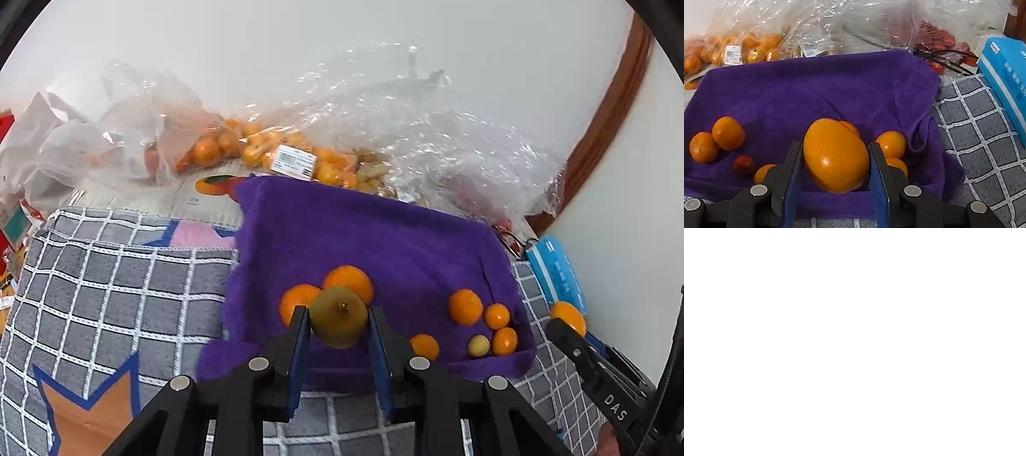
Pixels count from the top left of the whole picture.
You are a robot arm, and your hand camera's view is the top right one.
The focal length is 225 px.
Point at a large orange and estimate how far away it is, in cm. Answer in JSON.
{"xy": [836, 159], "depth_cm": 9.8}
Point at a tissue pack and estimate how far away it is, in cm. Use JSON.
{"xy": [1024, 91], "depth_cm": 19.9}
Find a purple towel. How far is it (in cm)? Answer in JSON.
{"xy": [817, 91], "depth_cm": 32.1}
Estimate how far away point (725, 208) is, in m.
0.068
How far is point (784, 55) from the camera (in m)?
0.361
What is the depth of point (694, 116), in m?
0.286
